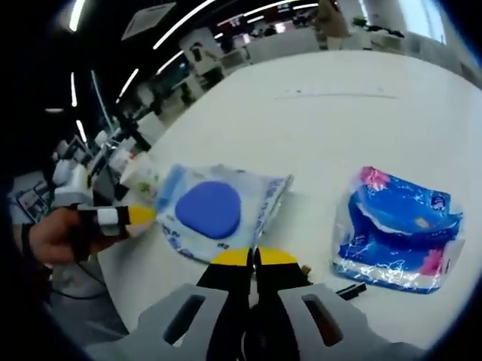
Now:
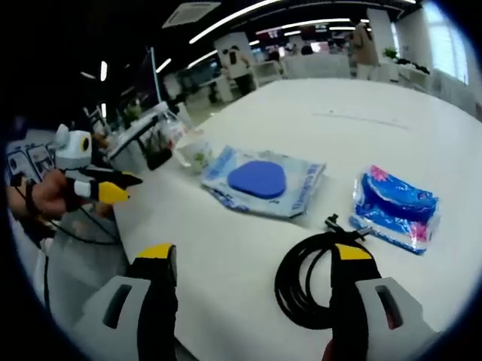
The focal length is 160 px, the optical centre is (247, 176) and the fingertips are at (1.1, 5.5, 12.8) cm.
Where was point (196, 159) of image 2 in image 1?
[142, 189]
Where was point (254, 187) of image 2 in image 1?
[201, 223]
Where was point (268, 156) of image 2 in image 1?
[221, 172]
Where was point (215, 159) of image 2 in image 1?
[163, 185]
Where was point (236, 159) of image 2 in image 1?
[185, 182]
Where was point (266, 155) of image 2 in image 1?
[218, 171]
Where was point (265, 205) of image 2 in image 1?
[212, 251]
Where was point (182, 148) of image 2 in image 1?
[126, 179]
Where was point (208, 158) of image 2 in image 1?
[156, 185]
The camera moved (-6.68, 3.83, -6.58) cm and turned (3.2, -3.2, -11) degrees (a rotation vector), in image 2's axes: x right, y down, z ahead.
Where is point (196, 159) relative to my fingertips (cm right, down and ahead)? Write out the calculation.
Match in image 1: (142, 189)
Lens distortion: too large to triangulate
Depth by eye: about 31.2 cm
Right of the camera: about -10.2 cm
Down from the camera: about -3.6 cm
From the fingertips = (right, down, depth) - fingertips = (-10.2, -3.6, 31.2) - (1.1, 5.5, 12.8) = (-11.3, -9.1, 18.4) cm
Between the fingers? no
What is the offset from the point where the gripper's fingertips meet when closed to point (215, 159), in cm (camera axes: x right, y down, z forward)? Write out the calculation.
Match in image 1: (163, 185)
Lens distortion: too large to triangulate
Depth by eye: about 31.8 cm
Right of the camera = (x - centre x) * depth / focal length = (215 - 247) * 31.8 / 160 = -6.4 cm
Down from the camera = (y - centre y) * depth / focal length = (159 - 176) * 31.8 / 160 = -3.4 cm
From the fingertips = (right, down, depth) - fingertips = (-6.4, -3.4, 31.8) - (1.1, 5.5, 12.8) = (-7.5, -8.9, 19.0) cm
Between the fingers? no
